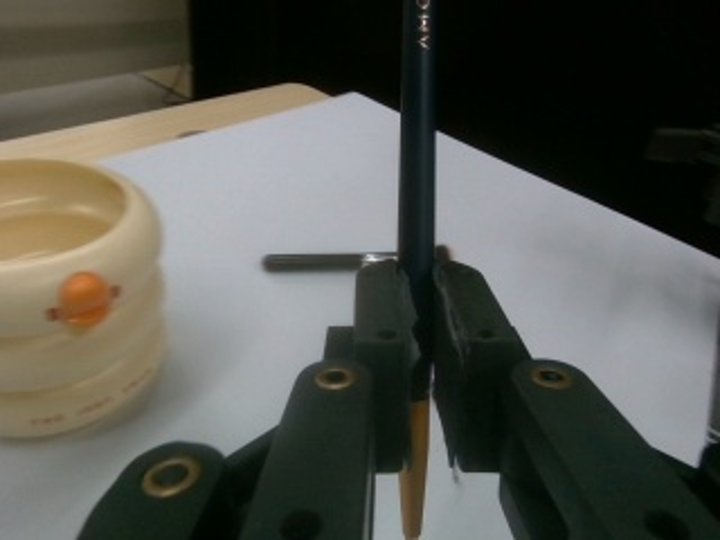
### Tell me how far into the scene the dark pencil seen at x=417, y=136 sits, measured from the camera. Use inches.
3.5

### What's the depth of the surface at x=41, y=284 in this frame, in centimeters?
17.6

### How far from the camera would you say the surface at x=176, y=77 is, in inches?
75.6

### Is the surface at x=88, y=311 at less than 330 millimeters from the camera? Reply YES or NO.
YES

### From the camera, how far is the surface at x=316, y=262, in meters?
0.357

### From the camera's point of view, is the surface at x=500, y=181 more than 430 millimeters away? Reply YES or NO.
YES

